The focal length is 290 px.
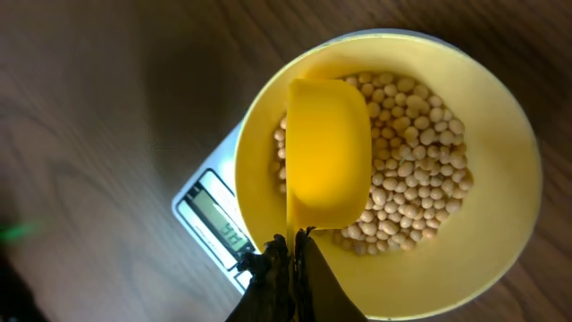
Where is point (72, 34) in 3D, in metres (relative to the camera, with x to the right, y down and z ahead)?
(-0.187, -0.111, 0.255)

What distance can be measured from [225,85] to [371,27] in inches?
4.32

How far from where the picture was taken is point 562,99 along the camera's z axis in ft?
0.528

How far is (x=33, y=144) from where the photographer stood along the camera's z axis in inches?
11.57

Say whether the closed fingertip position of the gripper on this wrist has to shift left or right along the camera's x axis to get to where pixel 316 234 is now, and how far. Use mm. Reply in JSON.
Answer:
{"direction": "right", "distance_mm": 19}

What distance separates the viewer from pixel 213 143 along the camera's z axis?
9.10 inches

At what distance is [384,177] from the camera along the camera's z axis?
0.487ft

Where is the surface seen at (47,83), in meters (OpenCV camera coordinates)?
(-0.225, -0.072, 0.274)

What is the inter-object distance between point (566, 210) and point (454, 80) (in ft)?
0.421

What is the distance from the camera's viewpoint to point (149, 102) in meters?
0.243

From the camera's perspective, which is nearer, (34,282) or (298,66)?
(298,66)

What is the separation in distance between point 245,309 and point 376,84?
0.387 ft

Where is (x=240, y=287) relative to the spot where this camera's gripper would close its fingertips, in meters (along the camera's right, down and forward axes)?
(-0.033, 0.066, 0.134)

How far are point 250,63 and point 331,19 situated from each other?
0.063m

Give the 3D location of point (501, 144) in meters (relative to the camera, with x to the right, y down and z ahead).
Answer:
(0.085, -0.006, 0.111)

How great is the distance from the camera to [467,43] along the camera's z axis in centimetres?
17.0

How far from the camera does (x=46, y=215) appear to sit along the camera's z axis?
0.306 meters

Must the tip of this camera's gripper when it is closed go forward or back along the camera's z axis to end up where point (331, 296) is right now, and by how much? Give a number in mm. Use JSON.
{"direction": "back", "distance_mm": 36}

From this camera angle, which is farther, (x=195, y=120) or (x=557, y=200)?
(x=195, y=120)

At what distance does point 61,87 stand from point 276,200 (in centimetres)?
25.1

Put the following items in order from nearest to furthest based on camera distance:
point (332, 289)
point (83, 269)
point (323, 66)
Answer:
1. point (332, 289)
2. point (323, 66)
3. point (83, 269)

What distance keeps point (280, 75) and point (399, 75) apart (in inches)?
2.32

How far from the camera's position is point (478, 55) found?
0.554 ft

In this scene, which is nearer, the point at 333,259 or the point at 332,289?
the point at 332,289

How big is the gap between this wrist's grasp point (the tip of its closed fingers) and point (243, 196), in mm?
51

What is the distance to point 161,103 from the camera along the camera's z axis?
0.785ft

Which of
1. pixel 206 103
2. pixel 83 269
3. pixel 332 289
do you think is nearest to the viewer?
pixel 332 289
